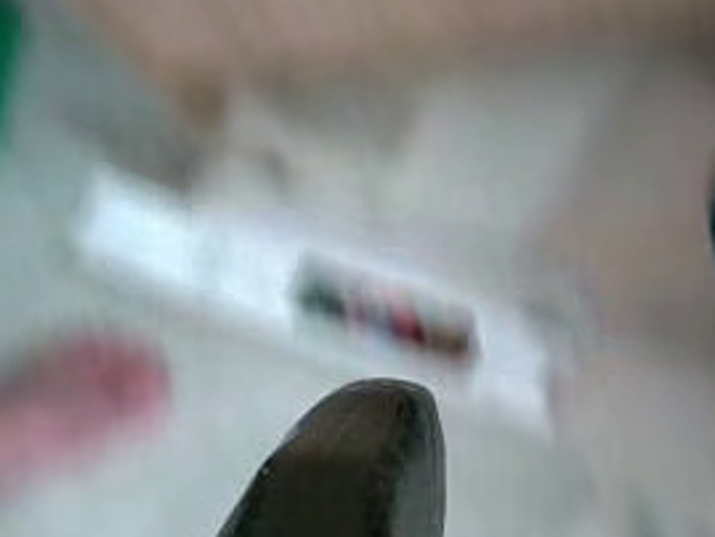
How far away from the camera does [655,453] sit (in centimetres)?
63.9

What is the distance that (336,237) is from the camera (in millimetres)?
739

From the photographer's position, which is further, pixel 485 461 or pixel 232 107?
pixel 232 107

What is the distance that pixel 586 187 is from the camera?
28.13 inches

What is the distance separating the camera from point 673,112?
28.13 inches

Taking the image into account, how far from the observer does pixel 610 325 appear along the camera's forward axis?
2.212ft

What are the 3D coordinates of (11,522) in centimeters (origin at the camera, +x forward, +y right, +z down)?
(79.3, -23.8, 17.9)

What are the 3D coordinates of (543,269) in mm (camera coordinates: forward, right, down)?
(698, 123, 1)

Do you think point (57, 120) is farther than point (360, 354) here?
Yes

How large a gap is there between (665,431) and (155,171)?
42.4 cm

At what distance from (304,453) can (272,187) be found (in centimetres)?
70.8

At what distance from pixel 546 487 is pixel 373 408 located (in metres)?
0.592

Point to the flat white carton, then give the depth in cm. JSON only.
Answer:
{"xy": [304, 291], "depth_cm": 72.4}

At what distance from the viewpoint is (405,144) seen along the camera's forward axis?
0.766 meters

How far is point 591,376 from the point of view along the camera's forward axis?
0.662 m

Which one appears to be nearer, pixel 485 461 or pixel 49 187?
pixel 485 461

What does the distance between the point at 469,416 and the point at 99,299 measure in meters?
0.297

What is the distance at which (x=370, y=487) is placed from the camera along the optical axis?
0.243 feet
